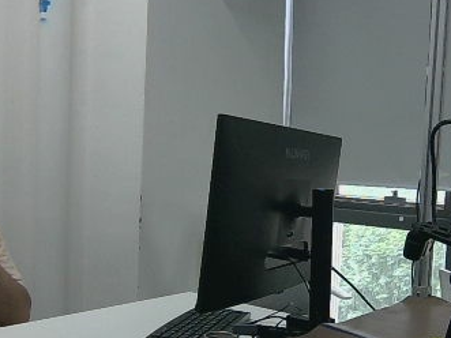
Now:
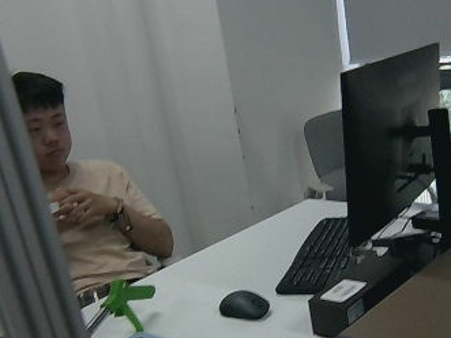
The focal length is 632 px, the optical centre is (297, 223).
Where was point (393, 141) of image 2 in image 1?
[269, 213]
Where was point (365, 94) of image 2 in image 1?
[244, 150]
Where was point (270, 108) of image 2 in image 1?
[179, 203]
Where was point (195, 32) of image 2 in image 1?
[116, 112]
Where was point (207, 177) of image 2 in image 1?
[98, 263]
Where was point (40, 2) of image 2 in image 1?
out of view
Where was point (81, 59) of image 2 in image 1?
out of view
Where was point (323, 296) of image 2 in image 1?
out of view
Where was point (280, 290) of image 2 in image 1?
out of view
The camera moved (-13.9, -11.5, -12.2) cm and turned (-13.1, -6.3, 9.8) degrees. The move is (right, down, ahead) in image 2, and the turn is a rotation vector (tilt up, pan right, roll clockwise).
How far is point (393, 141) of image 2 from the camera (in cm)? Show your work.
In image 1: (269, 213)
Lens distortion: small
Corrected for the turn = (269, 213) rotated by (13.1, 6.3, -9.8) degrees = (325, 65)
Shift in y = 65 - 141 = -76 px
Pixels from centre = 65 - 223 = -158 px
Depth = (focal length * move down - pixels from centre * move ahead) / shift = (632 * (-11.5) - (-158) * (-12.2)) / (-76) = (-7268 - 1927.6) / (-76) = -9195.6 / (-76) = 121.0 cm
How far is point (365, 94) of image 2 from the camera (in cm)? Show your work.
In image 1: (244, 150)
Lens distortion: small
Corrected for the turn = (244, 150) rotated by (13.1, 6.3, -9.8) degrees = (288, 3)
Shift in y = 3 - 94 = -91 px
Pixels from centre = 3 - 223 = -220 px
Depth = (focal length * move down - pixels from centre * move ahead) / shift = (632 * (-11.5) - (-220) * (-12.2)) / (-91) = (-7268 - 2684) / (-91) = -9952 / (-91) = 109.4 cm
